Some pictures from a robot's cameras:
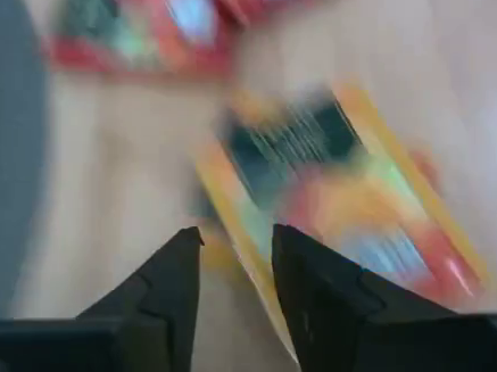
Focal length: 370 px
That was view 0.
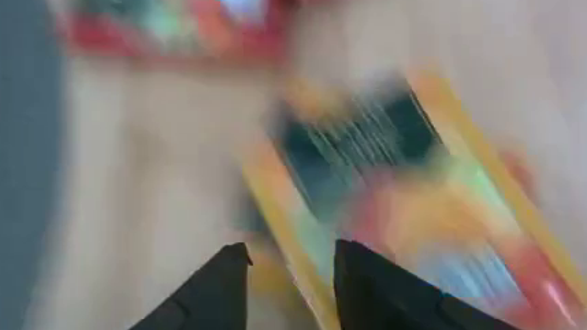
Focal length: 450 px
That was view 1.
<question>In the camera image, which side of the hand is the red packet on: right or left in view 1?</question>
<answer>left</answer>
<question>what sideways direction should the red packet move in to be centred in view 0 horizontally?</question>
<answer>right</answer>
